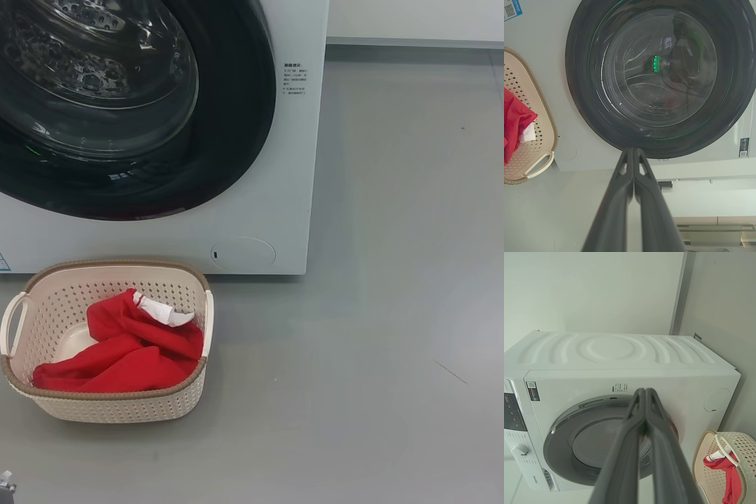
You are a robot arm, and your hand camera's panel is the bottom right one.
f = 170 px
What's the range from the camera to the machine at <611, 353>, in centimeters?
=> Around 67.0 centimeters
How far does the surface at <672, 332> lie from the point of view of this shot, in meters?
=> Around 1.147 meters
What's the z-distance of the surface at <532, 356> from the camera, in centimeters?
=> Around 60.0 centimeters
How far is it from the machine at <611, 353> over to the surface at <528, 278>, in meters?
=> Around 0.725 meters
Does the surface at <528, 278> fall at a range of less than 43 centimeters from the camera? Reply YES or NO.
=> NO
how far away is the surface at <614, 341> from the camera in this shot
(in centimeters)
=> Around 79.4 centimeters
